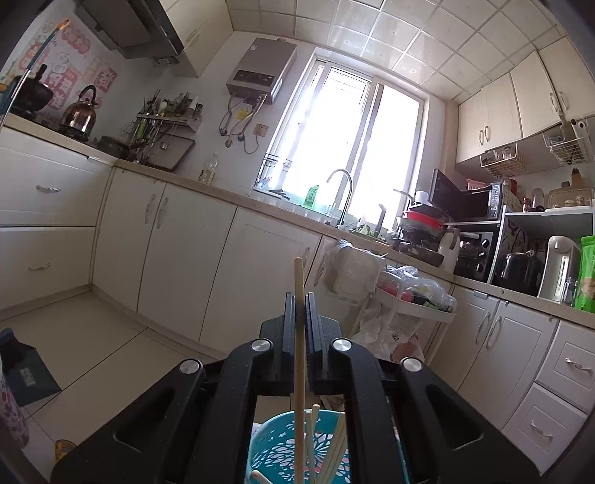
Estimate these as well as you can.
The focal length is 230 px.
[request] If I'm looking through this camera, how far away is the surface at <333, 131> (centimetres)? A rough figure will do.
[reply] 156 centimetres.
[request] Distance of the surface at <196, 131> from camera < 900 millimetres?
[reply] Nope.
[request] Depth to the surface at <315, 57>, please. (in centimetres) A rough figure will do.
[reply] 153 centimetres.
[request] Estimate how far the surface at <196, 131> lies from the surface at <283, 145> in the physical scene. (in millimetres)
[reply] 644 millimetres.
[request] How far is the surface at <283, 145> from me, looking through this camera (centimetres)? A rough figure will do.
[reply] 153 centimetres.
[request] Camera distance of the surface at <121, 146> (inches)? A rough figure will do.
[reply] 40 inches.
